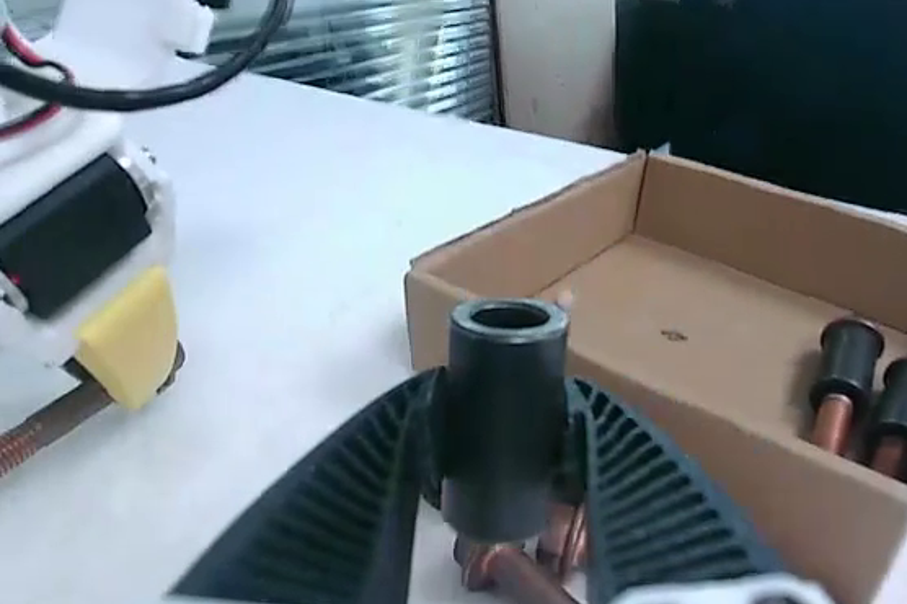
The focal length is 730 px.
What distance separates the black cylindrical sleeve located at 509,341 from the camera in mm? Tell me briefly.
About 112 mm.
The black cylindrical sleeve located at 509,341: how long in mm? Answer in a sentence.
I'd put the black cylindrical sleeve located at 509,341 at 41 mm.
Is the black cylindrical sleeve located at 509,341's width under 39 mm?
yes
